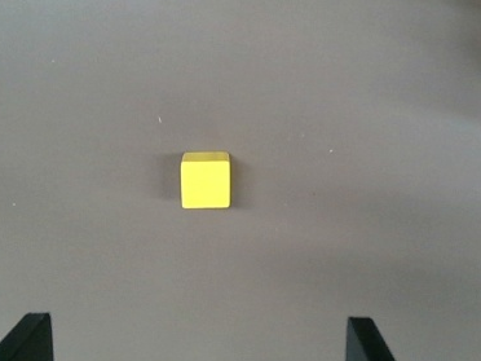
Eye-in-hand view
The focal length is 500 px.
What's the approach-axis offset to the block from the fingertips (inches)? 14.0
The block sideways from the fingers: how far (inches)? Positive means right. -0.8
